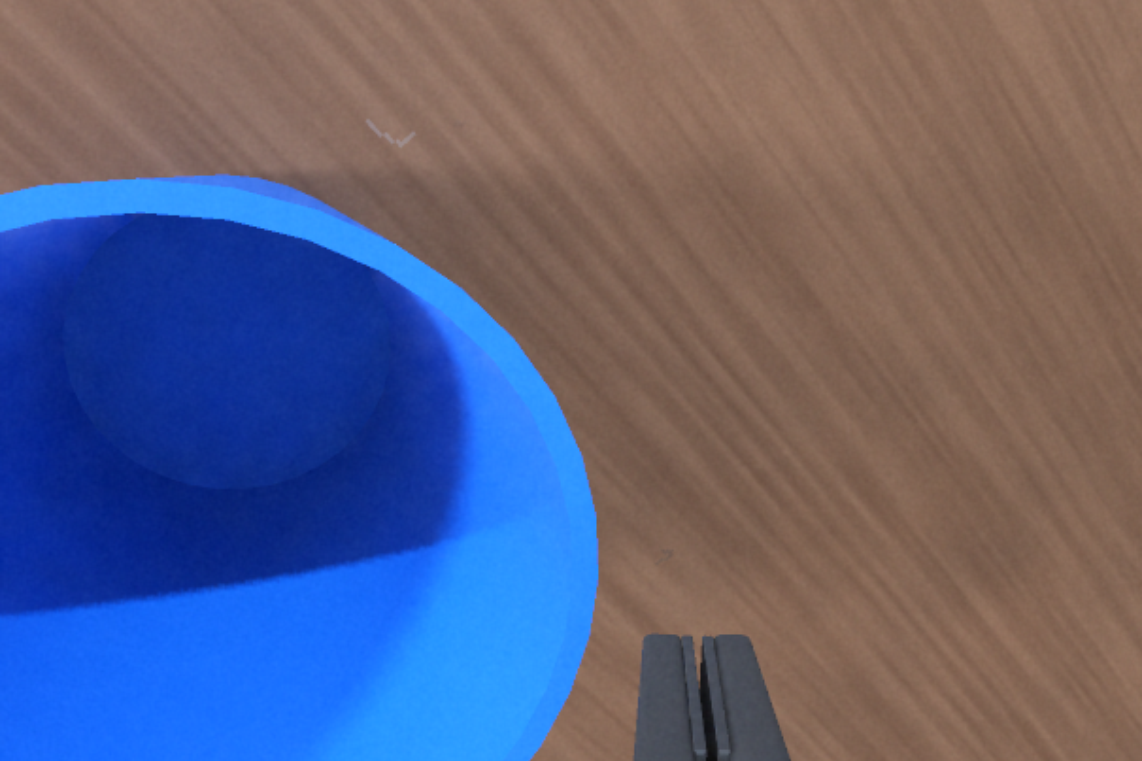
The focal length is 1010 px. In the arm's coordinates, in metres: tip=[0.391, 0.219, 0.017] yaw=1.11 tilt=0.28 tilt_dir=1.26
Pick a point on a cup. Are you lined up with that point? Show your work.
Cup: pixel (268, 516)
Spot straight below the gripper: (510, 382)
Offset right in the picture ≈ -0.048 m
Offset up in the picture ≈ -0.017 m
Picture right, in the arm's axes = (cos(yaw), sin(yaw)) = (cos(1.11), sin(1.11)) = (0.445, 0.896)
Picture up, in the arm's axes = (-sin(yaw), cos(yaw)) = (-0.896, 0.445)
Move = offset right · picture right + offset up · picture up = -0.048 · (0.445, 0.896) + (-0.017) · (-0.896, 0.445) = (-0.006, -0.051) m
Goal = tip + move = (0.391, 0.219) + (-0.006, -0.051) = (0.385, 0.168) m
Distance to move = √((-0.006)² + (-0.051)²) = 0.051 m
Lined up (within 0.02 m)? 0.051 ≥ 0.02, so no
